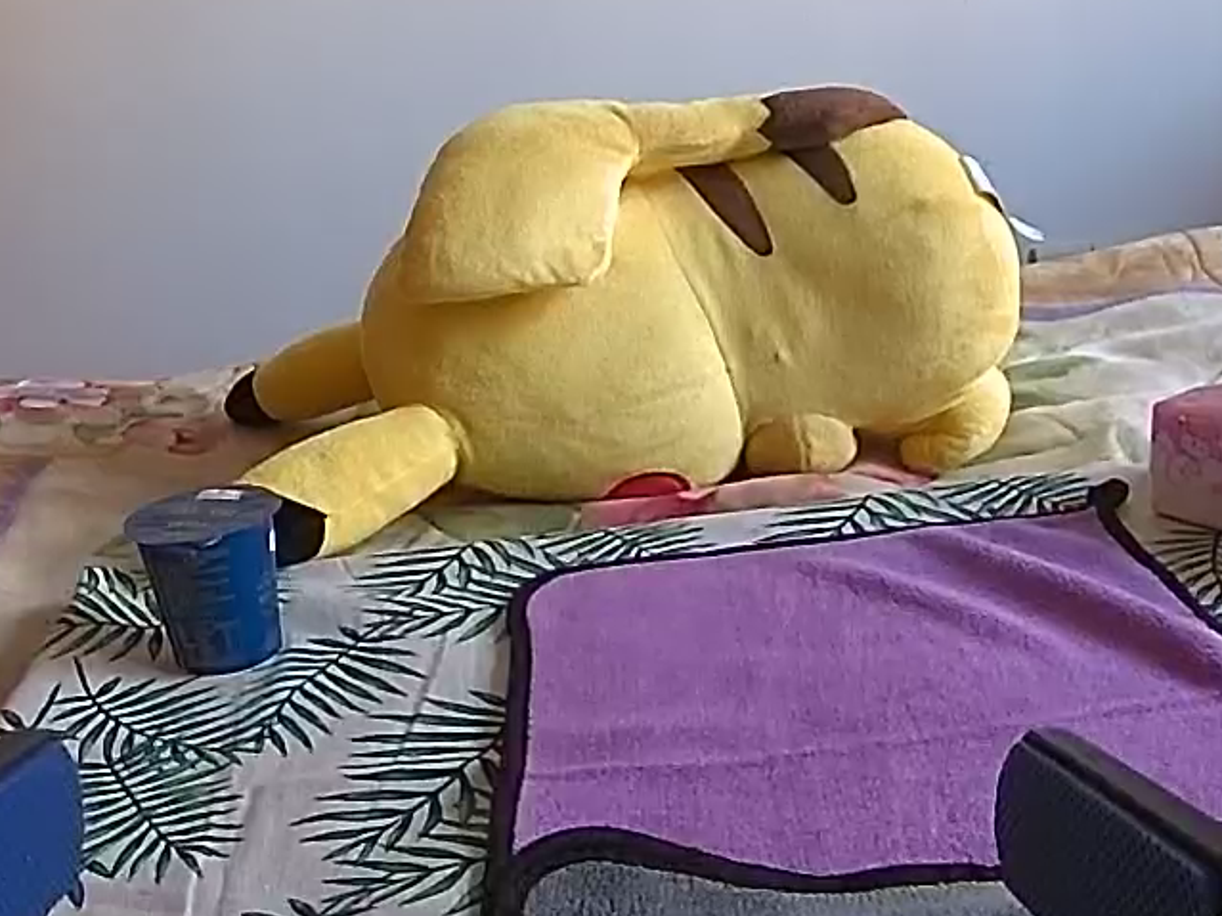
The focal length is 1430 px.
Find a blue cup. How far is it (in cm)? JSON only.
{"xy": [211, 551], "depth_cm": 57.7}
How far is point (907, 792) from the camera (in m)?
0.45
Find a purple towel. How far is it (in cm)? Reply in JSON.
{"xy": [752, 758], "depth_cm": 47.8}
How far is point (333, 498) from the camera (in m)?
0.72
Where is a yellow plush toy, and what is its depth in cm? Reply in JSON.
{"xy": [605, 291], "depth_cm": 77.4}
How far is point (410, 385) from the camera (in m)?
0.79
